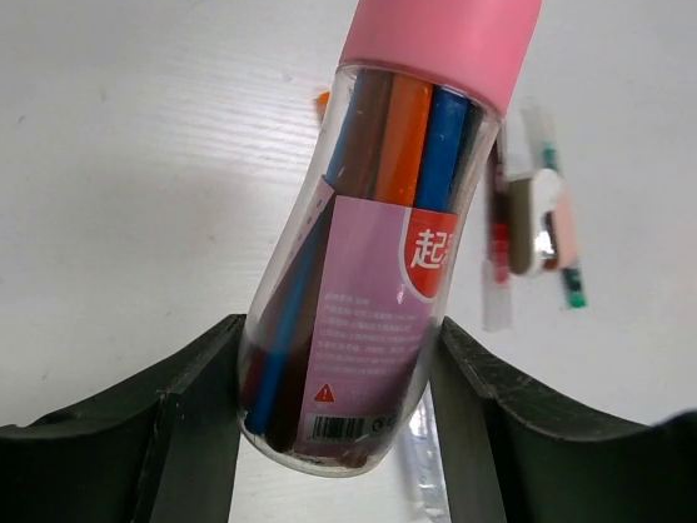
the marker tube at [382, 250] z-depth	4.1 inches.
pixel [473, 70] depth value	3.9 inches.
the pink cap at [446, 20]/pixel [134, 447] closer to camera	Pixel [134, 447].
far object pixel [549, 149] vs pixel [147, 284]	Pixel [549, 149].
